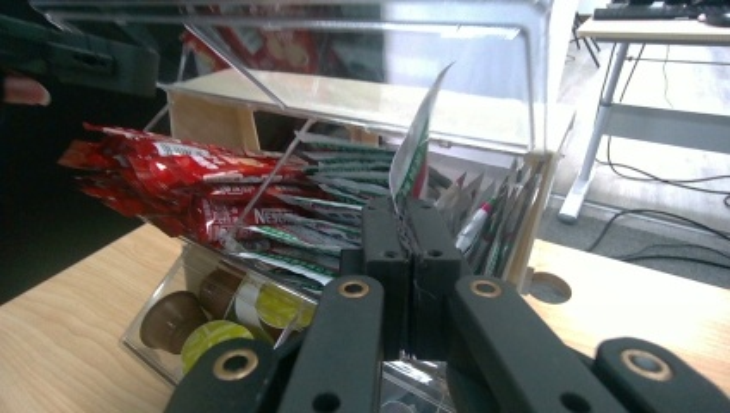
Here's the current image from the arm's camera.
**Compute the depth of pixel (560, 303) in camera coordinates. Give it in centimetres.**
40.2 centimetres.

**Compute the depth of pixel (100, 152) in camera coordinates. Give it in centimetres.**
22.2 centimetres.

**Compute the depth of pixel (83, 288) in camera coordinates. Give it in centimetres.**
46.0 centimetres.

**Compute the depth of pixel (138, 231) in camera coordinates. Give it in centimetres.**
55.6 centimetres.

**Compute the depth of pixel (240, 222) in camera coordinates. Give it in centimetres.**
19.6 centimetres.

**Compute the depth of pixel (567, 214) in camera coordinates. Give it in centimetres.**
155.9 centimetres.

